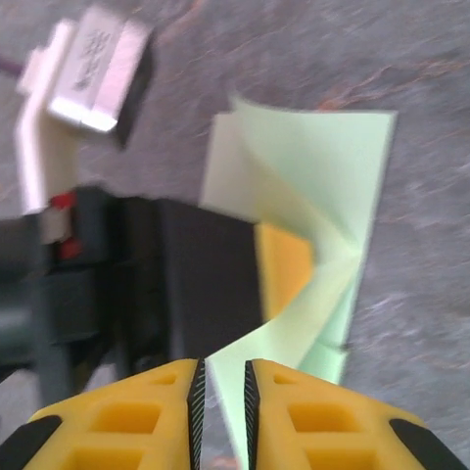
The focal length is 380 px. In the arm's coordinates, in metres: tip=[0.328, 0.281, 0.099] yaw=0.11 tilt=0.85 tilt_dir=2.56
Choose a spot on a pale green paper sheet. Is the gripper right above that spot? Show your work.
Pale green paper sheet: pixel (302, 171)
Spot straight below the gripper: (360, 325)
Gap right in the image ≈ -0.026 m
Gap up in the image ≈ 0.066 m
Image right, in the arm's axes = (cos(yaw), sin(yaw)) = (cos(0.11), sin(0.11)) = (0.994, 0.110)
Image up, in the arm's axes = (-sin(yaw), cos(yaw)) = (-0.110, 0.994)
Move = gap right · image right + gap up · image up = -0.026 · (0.994, 0.110) + 0.066 · (-0.110, 0.994) = (-0.033, 0.063) m
New position = tip + move = (0.328, 0.281) + (-0.033, 0.063) = (0.295, 0.344) m
Length of the move = √((-0.033)² + 0.063²) = 0.071 m
Lined up (within 0.02 m)? 0.071 ≥ 0.02, so no
